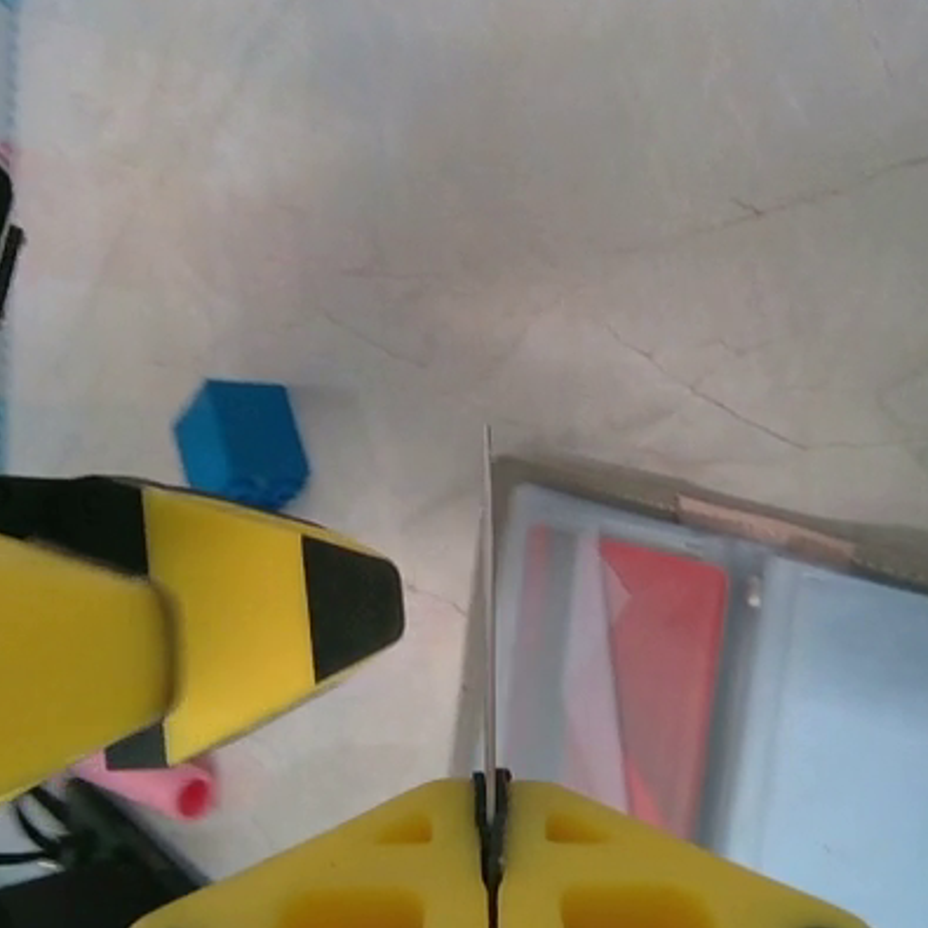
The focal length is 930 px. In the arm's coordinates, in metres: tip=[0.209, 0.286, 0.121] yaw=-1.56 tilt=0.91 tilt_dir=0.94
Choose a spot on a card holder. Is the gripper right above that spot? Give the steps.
Card holder: pixel (912, 729)
Spot straight below the gripper: (909, 689)
Offset right in the picture ~ 0.000 m
Offset up in the picture ~ -0.007 m
Picture right, in the arm's axes = (cos(yaw), sin(yaw)) = (cos(-1.56), sin(-1.56)) = (0.011, -1.000)
Picture up, in the arm's axes = (-sin(yaw), cos(yaw)) = (1.000, 0.011)
Move = offset right * picture right + offset up * picture up = 0.000 * (0.011, -1.000) + (-0.007) * (1.000, 0.011) = (-0.007, 0.000) m
New position = tip + move = (0.209, 0.286) + (-0.007, 0.000) = (0.202, 0.286) m
Length of the move = sqrt((-0.007)**2 + 0.000**2) = 0.007 m
Lined up (within 0.02 m)? 0.007 < 0.02, so yes
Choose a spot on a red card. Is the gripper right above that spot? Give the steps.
Red card: pixel (658, 623)
Spot straight below the gripper: (909, 689)
Offset right in the picture ~ -0.055 m
Offset up in the picture ~ 0.009 m
Picture right, in the arm's axes = (cos(yaw), sin(yaw)) = (cos(-1.56), sin(-1.56)) = (0.011, -1.000)
Picture up, in the arm's axes = (-sin(yaw), cos(yaw)) = (1.000, 0.011)
Move = offset right * picture right + offset up * picture up = -0.055 * (0.011, -1.000) + 0.009 * (1.000, 0.011) = (0.008, 0.055) m
New position = tip + move = (0.209, 0.286) + (0.008, 0.055) = (0.217, 0.341) m
Length of the move = sqrt(0.008**2 + 0.055**2) = 0.056 m
Lined up (within 0.02 m)? 0.056 >= 0.02, so no
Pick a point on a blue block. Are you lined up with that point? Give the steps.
Blue block: pixel (240, 440)
Spot straight below the gripper: (909, 689)
Offset right in the picture ~ -0.212 m
Offset up in the picture ~ 0.060 m
Picture right, in the arm's axes = (cos(yaw), sin(yaw)) = (cos(-1.56), sin(-1.56)) = (0.011, -1.000)
Picture up, in the arm's axes = (-sin(yaw), cos(yaw)) = (1.000, 0.011)
Move = offset right * picture right + offset up * picture up = -0.212 * (0.011, -1.000) + 0.060 * (1.000, 0.011) = (0.058, 0.213) m
New position = tip + move = (0.209, 0.286) + (0.058, 0.213) = (0.267, 0.499) m
Length of the move = sqrt(0.058**2 + 0.213**2) = 0.221 m
Lined up (within 0.02 m)? 0.221 >= 0.02, so no
